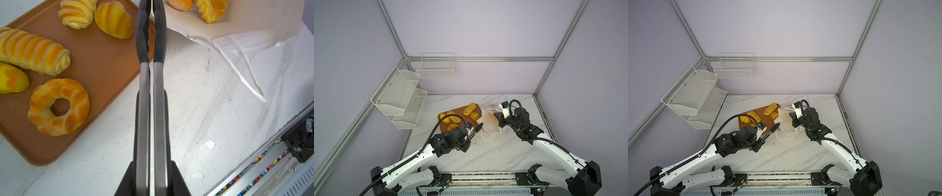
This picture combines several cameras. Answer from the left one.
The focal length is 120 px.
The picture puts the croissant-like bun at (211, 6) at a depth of 311 mm.
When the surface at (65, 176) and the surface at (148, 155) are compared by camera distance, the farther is the surface at (65, 176).
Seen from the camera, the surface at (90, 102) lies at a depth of 258 mm.
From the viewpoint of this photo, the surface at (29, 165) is 219 mm away.
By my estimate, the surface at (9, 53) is 217 mm from the camera.
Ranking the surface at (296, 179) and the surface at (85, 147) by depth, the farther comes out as the surface at (296, 179).
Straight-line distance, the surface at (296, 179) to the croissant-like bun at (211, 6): 450 mm.
